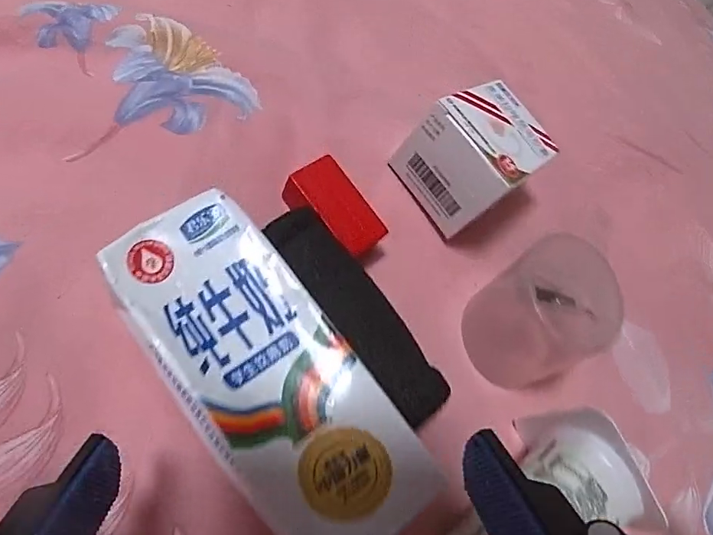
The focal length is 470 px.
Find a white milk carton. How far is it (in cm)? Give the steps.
Location: (279, 397)
Endpoints: (197, 432), (332, 330)
Size in the image = √((332 − 197)² + (432 − 330)²) = 169 px
Physical size ≈ 4.9 cm
Depth = focal length × physical size / size in the image = 470 × 4.9 / 169 = 13.6 cm
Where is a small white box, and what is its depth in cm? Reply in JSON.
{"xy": [479, 145], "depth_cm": 15.6}
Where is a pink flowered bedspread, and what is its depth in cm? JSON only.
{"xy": [66, 24], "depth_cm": 18.2}
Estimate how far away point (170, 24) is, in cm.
18.9
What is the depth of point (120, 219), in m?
0.168
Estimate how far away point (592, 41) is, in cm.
29.3
